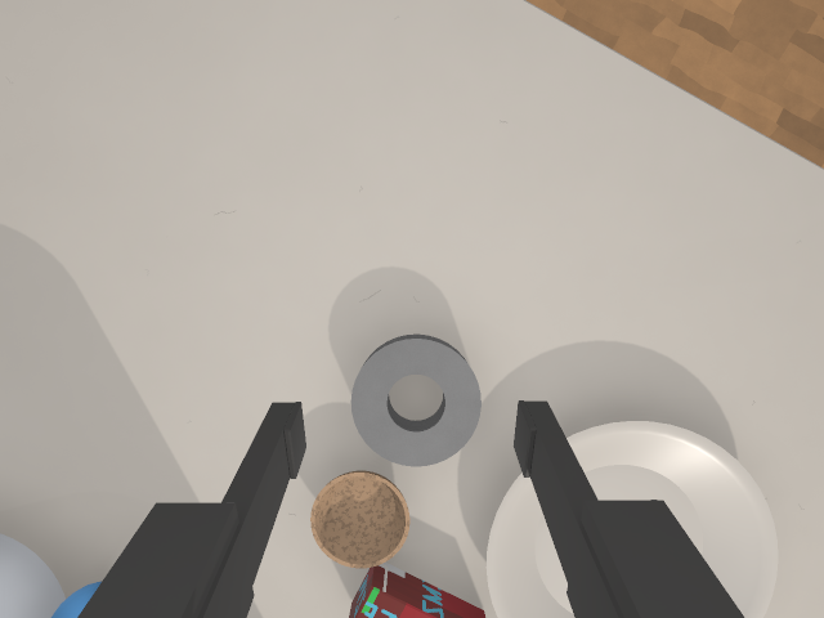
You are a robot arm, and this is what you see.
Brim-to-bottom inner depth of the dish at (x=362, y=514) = 14 millimeters
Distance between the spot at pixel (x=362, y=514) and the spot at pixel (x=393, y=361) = 98 millimeters
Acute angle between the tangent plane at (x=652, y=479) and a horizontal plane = 0°
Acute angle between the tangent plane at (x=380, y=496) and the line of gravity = 90°
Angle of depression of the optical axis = 86°
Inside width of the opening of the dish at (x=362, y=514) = 51 millimeters
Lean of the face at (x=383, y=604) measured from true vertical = 90°
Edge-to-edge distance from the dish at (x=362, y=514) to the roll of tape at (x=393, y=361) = 11 millimeters
